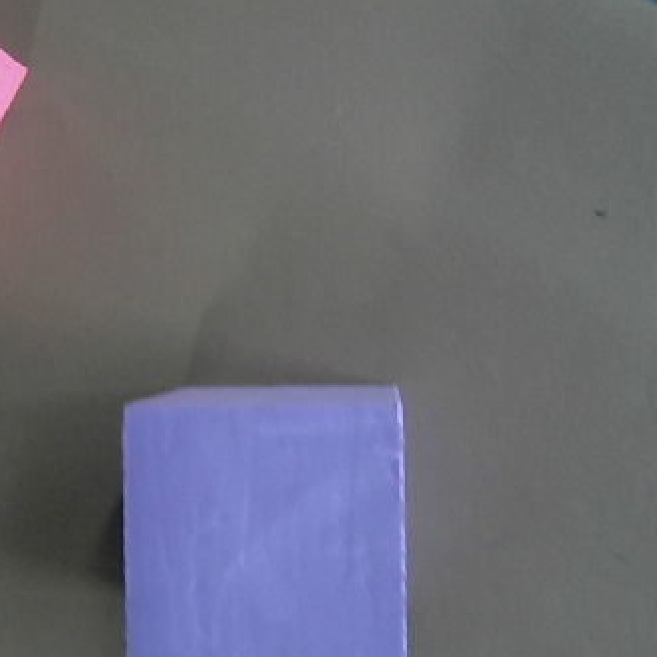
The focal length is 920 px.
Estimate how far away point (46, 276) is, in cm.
25.8
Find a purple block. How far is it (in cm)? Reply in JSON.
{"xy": [264, 493], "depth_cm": 19.3}
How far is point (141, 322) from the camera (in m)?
0.256
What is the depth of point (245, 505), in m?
0.194
